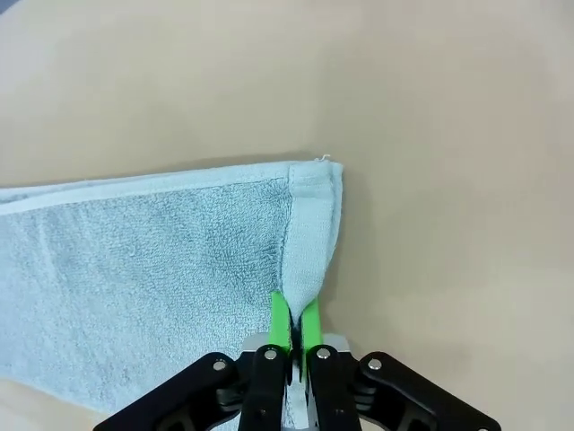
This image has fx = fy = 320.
the spot at pixel column 152, row 169 ↔ the spot at pixel column 96, row 66 distance (cm): 7
camera range to the spot at pixel column 118, row 197 (cm): 15
point-to-point distance the spot at pixel column 251, row 153–the spot at pixel column 118, row 197 (cm): 7
